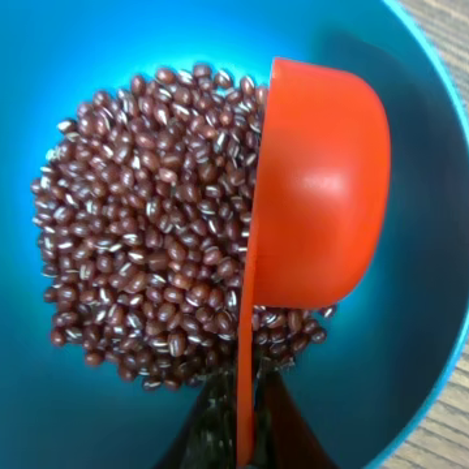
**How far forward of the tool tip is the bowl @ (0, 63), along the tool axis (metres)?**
~0.066 metres

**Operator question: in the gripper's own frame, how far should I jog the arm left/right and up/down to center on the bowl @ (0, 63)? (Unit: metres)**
0.079 metres left, 0.065 metres up

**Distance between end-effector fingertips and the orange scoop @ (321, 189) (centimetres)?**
~4.8 centimetres

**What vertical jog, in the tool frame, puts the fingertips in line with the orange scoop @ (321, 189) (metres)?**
0.039 metres up

